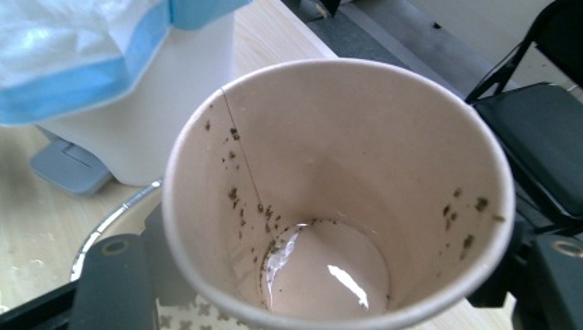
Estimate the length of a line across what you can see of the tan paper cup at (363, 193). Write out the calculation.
True size ≈ 7.7 cm
Opposite edges: (164, 193), (513, 193)
Size in the image = 513 - 164 = 349 px
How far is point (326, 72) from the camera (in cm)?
9.5
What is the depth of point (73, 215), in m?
0.28
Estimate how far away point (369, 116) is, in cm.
10.5
